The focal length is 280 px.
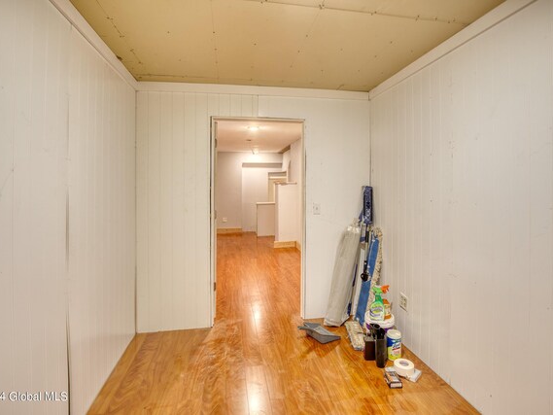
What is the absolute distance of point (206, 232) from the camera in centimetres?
282

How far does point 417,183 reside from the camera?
2.27 meters

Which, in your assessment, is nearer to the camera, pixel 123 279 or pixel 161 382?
pixel 161 382

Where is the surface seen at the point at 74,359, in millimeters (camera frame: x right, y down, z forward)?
(-1129, 849, 1614)

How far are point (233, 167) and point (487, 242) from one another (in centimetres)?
765

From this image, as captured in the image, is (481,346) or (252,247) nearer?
(481,346)

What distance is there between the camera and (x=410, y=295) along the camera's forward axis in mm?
2365

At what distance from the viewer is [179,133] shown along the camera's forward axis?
2754mm

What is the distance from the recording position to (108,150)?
210 centimetres

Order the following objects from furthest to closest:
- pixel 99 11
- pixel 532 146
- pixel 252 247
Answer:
pixel 252 247 → pixel 99 11 → pixel 532 146

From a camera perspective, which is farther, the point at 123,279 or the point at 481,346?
the point at 123,279

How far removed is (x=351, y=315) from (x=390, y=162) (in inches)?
64.2

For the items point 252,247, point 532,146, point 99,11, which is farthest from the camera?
point 252,247

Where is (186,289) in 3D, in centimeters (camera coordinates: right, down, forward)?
(-88, 80, 281)

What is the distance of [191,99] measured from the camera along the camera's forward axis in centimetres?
276

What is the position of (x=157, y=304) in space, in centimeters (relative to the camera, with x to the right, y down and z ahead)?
(-114, 94, 277)

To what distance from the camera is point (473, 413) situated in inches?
66.6

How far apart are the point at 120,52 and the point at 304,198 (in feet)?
6.52

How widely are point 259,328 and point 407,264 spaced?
4.96 ft

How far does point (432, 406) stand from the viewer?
1753 mm

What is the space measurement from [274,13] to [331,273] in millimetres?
2383

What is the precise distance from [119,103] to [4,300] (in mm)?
1700

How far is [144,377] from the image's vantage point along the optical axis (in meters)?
2.09
